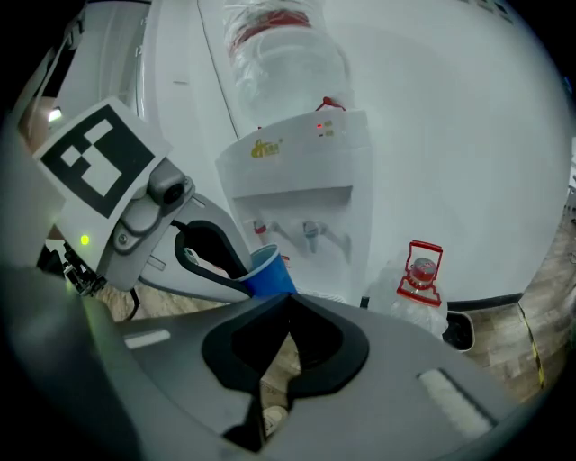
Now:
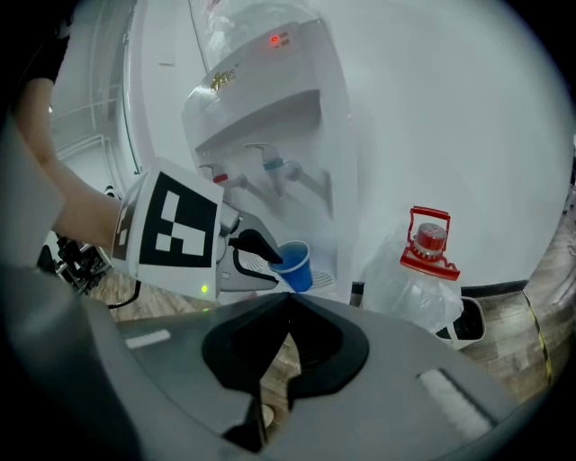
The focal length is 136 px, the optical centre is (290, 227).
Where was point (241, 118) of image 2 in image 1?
[284, 190]
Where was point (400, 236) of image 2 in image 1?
[400, 264]
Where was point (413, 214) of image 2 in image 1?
[412, 247]
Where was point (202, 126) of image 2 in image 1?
[242, 183]
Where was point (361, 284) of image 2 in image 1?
[366, 299]
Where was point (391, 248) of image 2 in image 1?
[392, 274]
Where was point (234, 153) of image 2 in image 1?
[270, 207]
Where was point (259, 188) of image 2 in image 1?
[290, 235]
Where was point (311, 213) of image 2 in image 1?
[332, 258]
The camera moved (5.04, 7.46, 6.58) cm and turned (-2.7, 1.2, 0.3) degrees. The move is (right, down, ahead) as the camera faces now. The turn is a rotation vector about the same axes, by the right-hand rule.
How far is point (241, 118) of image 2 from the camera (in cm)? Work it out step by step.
Match in image 1: (284, 190)
Lens distortion: too large to triangulate
Depth: about 14.6 cm
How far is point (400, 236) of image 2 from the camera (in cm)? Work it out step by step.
Match in image 1: (400, 264)
Lens distortion: too large to triangulate
Depth: about 30.9 cm
